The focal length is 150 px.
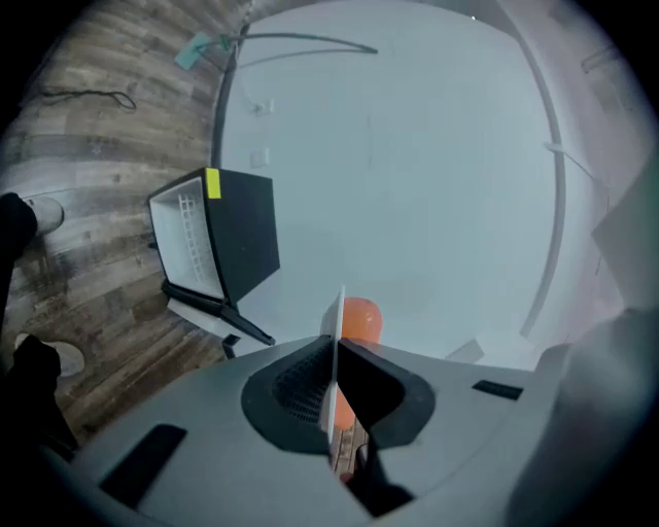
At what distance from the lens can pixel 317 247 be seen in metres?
0.725

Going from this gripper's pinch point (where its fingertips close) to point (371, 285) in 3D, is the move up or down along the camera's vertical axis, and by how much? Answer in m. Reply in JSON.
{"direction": "down", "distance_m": 0.061}

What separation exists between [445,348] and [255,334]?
3.470 feet

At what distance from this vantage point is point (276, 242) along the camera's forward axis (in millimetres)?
705

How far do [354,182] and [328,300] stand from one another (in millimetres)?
576

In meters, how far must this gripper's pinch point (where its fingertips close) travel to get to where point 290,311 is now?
0.821

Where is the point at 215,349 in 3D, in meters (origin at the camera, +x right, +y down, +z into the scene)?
(-0.745, 0.571, 0.795)

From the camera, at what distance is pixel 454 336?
72.0cm

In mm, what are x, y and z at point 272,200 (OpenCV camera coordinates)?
(-258, -276, 641)

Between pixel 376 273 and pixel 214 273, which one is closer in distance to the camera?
pixel 214 273

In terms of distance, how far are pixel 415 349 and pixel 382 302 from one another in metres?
0.412

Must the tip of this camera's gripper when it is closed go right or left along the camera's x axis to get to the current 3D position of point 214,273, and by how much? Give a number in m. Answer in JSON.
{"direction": "left", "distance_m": 0.376}

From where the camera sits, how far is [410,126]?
0.495m

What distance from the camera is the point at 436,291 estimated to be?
0.678 metres

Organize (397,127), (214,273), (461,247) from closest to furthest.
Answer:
(214,273) → (397,127) → (461,247)

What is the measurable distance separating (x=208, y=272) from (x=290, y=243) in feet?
1.277

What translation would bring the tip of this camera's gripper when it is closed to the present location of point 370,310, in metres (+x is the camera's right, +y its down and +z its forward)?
(0.025, -0.013, 0.013)

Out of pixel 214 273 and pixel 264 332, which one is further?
pixel 264 332

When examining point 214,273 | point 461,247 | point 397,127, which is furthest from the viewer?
point 461,247

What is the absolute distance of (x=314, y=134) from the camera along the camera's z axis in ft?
1.888

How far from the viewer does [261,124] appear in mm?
591

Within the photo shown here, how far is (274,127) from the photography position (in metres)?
0.589

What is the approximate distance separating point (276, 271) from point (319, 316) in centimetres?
34.3

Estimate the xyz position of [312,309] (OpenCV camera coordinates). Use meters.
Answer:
(-0.098, 0.261, 0.830)

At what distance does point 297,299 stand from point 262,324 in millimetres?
359

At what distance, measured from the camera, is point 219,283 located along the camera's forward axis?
0.429m

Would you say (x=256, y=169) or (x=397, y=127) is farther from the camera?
(x=256, y=169)
